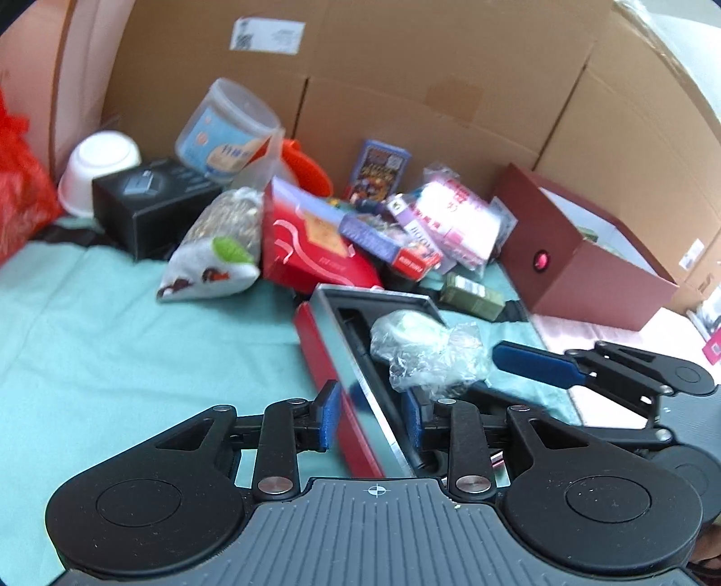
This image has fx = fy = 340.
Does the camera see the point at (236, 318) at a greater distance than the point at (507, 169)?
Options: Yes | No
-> No
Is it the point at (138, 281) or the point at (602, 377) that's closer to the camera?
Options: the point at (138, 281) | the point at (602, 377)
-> the point at (602, 377)
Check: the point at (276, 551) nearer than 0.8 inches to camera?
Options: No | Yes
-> No
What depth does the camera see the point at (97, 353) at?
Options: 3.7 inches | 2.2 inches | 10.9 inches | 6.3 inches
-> 6.3 inches
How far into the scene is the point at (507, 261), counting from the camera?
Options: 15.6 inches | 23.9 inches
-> 15.6 inches
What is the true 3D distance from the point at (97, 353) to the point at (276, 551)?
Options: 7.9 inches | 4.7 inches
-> 7.9 inches
